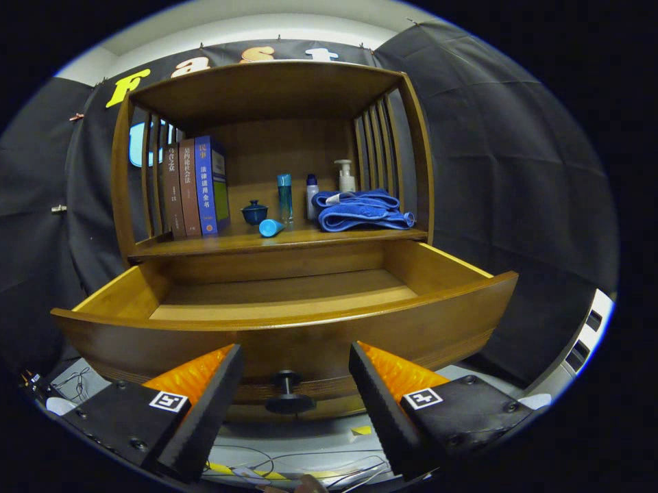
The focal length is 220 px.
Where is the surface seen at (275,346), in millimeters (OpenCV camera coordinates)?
(-35, 80, 138)

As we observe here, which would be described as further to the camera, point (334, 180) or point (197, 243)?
point (334, 180)

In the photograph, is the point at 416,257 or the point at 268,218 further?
the point at 268,218

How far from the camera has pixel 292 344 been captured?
141mm

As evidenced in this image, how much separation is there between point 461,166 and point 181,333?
3.354 feet

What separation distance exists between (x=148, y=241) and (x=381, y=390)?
487 mm

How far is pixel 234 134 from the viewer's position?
569 mm

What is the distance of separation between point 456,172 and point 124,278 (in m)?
1.095

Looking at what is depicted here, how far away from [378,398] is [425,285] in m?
0.302

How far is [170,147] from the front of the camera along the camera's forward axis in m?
0.393

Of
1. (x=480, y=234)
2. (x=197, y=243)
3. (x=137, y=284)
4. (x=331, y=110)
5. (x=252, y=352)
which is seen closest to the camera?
(x=252, y=352)

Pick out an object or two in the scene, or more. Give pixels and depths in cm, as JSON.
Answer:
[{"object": "folded blue towel", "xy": [361, 209], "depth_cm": 39.5}, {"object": "countertop", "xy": [293, 241], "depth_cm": 33.7}, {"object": "cabinet", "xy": [264, 89], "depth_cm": 36.6}, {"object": "dark blue lidded cup", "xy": [255, 212], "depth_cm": 53.5}, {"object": "pump bottle", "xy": [346, 174], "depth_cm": 59.1}, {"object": "wooden drawer", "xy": [293, 329], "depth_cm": 13.8}]

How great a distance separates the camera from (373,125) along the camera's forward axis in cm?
51.8

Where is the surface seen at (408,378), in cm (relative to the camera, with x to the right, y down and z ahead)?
(4.4, 7.5, 9.0)

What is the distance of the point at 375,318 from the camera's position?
0.497ft

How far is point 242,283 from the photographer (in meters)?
0.438

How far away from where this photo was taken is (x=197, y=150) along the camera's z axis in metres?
0.415

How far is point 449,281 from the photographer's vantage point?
283 millimetres
